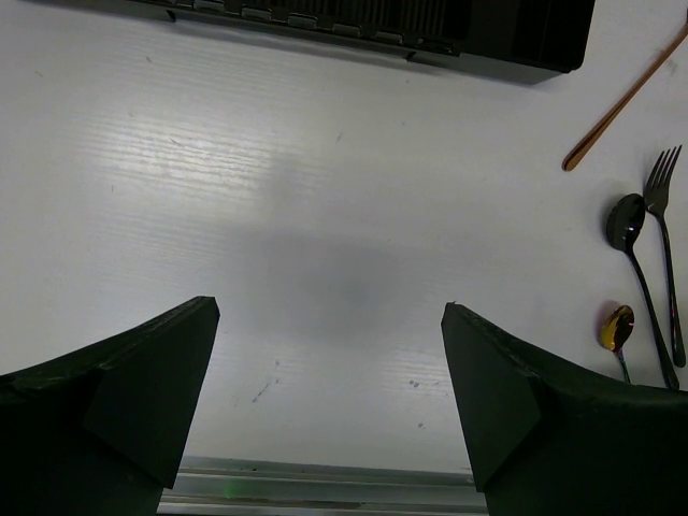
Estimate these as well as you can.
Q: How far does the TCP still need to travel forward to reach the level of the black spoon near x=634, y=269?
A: 15.1 centimetres.
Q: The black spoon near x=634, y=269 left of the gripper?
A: Nope.
